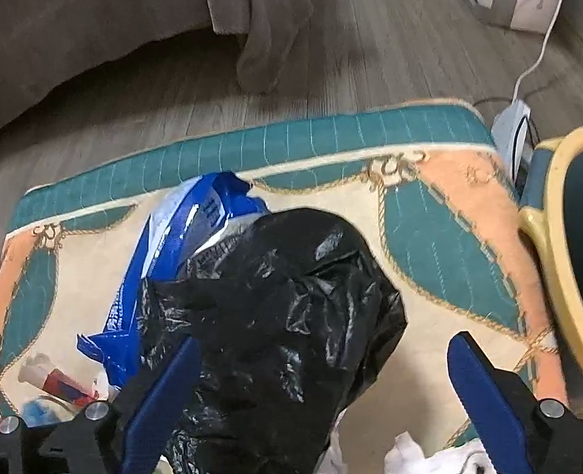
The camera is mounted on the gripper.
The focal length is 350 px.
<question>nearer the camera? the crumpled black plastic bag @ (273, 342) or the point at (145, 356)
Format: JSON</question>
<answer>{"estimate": "crumpled black plastic bag @ (273, 342)"}</answer>
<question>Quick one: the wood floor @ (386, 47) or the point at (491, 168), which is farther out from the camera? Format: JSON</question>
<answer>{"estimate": "wood floor @ (386, 47)"}</answer>
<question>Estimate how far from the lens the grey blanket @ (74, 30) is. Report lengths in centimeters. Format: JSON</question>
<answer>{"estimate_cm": 53.2}</answer>
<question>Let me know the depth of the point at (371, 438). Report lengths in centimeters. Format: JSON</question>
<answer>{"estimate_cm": 18.1}</answer>
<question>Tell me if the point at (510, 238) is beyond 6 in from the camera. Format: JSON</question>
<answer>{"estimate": true}</answer>
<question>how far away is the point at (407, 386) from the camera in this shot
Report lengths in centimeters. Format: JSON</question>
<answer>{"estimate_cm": 18.9}</answer>
